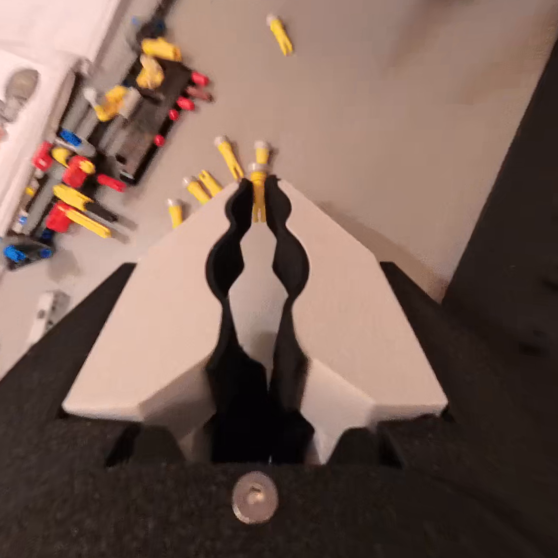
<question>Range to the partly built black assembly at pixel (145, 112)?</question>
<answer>7.6 in</answer>
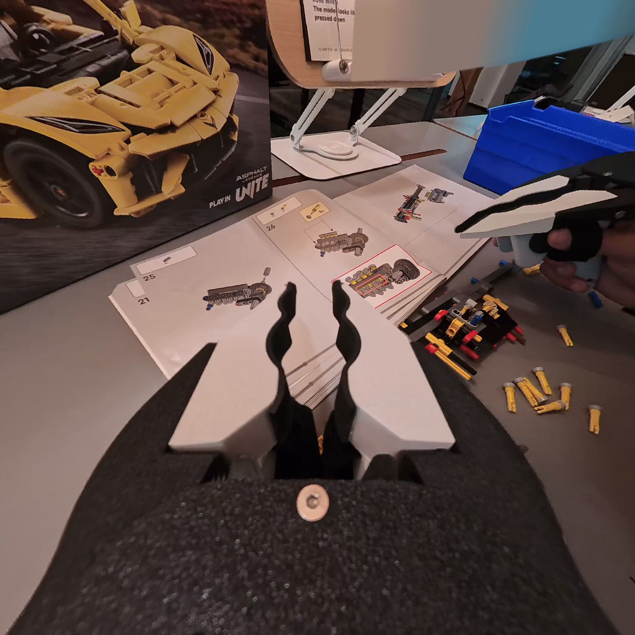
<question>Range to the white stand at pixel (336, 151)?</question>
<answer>18.9 in</answer>
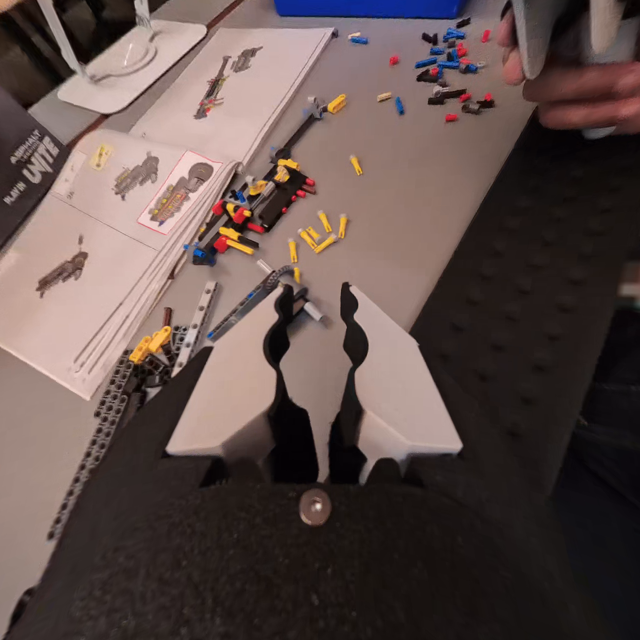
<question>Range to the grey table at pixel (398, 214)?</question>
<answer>9.4 in</answer>
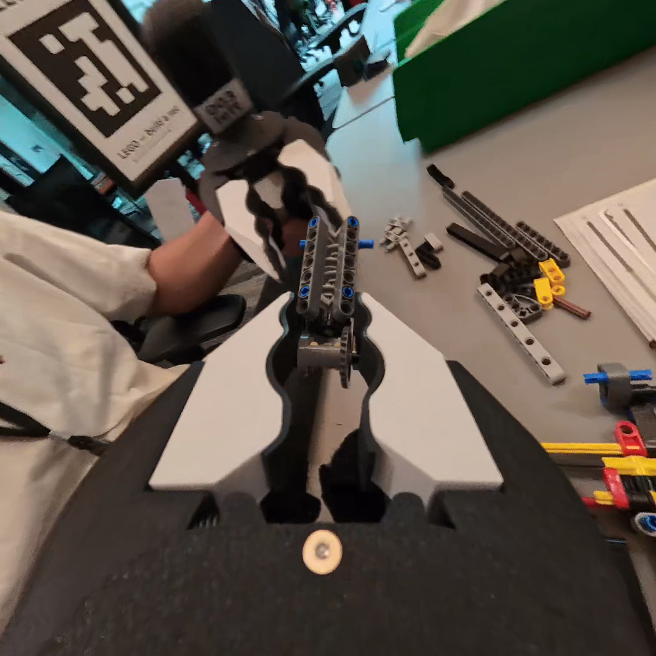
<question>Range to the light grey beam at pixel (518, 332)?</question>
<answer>8.0 in</answer>
